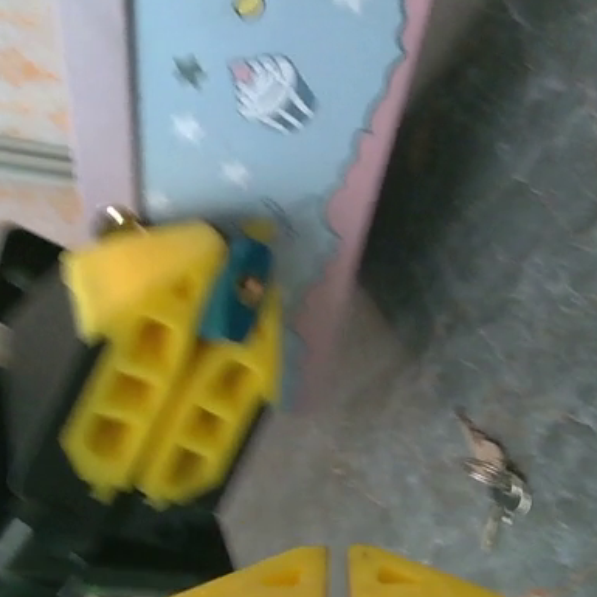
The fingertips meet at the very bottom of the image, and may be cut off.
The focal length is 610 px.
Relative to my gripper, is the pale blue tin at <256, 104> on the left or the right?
left
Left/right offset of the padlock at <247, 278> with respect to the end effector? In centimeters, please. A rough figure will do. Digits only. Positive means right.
-2
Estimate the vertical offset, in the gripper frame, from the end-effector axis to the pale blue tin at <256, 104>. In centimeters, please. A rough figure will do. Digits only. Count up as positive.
6
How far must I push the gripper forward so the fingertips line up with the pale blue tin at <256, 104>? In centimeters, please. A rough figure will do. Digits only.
8
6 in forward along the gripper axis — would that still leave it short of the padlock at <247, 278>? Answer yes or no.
No.
